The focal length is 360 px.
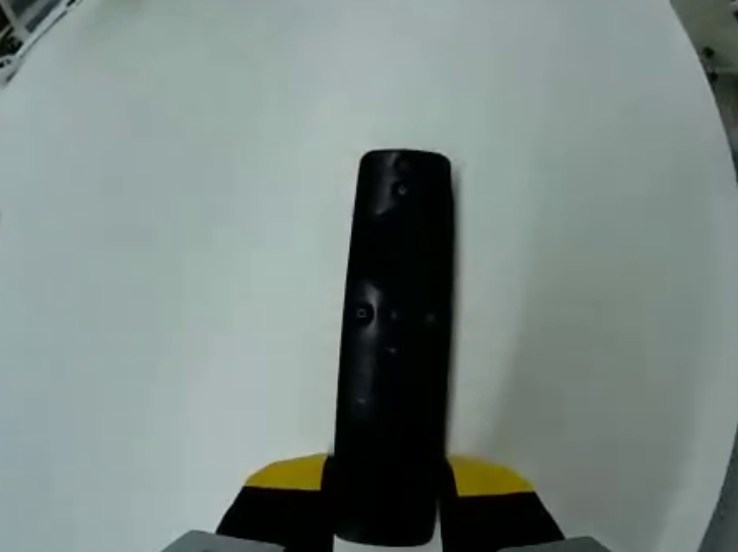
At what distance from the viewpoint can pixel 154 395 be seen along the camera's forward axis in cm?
14.3

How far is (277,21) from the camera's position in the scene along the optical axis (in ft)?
0.65

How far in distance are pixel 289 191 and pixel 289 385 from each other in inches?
3.40

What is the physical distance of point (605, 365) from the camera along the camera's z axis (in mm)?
126

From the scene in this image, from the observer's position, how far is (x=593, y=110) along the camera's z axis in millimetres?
156

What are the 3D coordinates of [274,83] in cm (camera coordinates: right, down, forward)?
(-5.6, -11.0, 18.0)

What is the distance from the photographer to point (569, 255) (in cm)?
13.9

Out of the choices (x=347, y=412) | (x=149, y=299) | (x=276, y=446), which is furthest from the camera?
(x=149, y=299)

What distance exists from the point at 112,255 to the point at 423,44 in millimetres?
216

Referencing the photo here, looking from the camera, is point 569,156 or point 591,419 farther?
point 569,156

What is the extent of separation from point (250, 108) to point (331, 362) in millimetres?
143

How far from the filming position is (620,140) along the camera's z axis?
15.0 cm

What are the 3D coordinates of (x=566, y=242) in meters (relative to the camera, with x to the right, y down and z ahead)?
(0.087, -0.015, 0.141)

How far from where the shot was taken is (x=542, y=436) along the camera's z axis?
12.3 centimetres

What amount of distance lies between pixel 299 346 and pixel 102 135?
0.22 metres

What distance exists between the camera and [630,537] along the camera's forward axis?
0.10 m

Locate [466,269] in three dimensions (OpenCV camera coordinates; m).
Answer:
(0.040, -0.003, 0.143)

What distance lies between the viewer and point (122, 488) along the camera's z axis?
5.23 inches

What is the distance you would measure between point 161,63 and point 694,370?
0.40 m

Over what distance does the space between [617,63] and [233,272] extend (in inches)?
10.47

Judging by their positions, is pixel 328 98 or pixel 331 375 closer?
pixel 331 375

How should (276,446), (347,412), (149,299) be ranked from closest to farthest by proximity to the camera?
(347,412) → (276,446) → (149,299)

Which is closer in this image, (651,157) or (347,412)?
(347,412)
